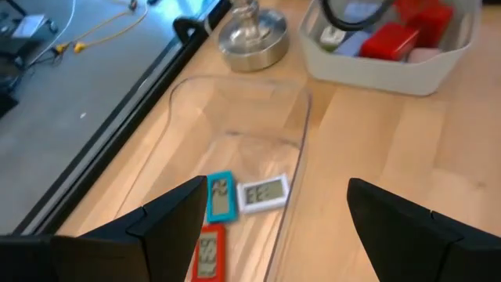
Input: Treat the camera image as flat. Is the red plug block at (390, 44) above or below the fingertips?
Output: above
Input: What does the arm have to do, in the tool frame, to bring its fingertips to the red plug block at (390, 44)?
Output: 16.6cm to the right, 6.5cm up, 25.2cm forward
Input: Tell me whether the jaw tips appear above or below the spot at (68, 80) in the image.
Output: below
